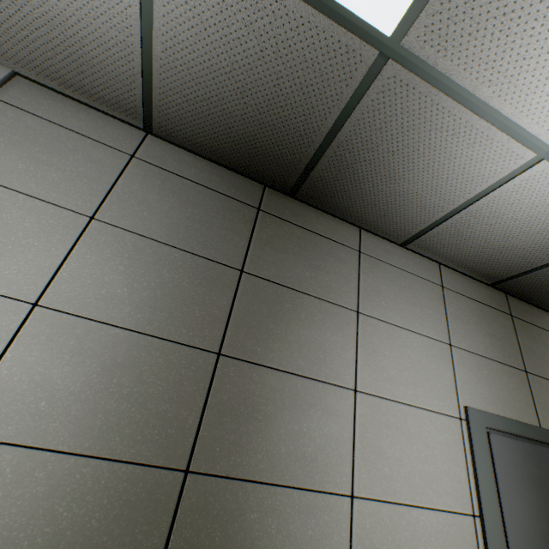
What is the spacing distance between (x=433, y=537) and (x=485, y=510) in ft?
1.33

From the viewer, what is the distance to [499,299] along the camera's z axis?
2488 millimetres

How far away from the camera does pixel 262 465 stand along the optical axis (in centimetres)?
125

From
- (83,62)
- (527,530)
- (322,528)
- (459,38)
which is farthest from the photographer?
(527,530)

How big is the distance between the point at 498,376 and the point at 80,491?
8.65 ft

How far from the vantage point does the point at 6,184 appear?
1.31m

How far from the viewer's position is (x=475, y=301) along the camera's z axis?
234 cm

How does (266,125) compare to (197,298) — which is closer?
(197,298)

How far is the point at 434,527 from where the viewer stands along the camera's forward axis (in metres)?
1.43

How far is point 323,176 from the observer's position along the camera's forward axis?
177cm

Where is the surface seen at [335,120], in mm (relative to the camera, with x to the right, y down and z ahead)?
(328, -822, 1466)

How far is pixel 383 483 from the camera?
4.67 feet

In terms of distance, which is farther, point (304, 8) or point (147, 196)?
point (147, 196)

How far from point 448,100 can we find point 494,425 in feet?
6.59

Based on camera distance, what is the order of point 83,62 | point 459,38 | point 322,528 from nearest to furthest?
1. point 459,38
2. point 322,528
3. point 83,62

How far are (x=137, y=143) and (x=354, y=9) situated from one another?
52.4 inches

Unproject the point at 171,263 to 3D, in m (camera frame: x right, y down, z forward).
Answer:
(-0.55, -0.06, 1.47)

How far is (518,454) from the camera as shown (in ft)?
5.99

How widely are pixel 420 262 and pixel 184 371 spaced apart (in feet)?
6.50

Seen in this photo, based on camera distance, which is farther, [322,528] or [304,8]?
[322,528]

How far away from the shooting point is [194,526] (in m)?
1.08

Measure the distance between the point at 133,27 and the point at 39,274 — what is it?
3.93 feet

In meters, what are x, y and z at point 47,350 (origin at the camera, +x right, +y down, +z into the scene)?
(-0.93, 0.31, 1.12)
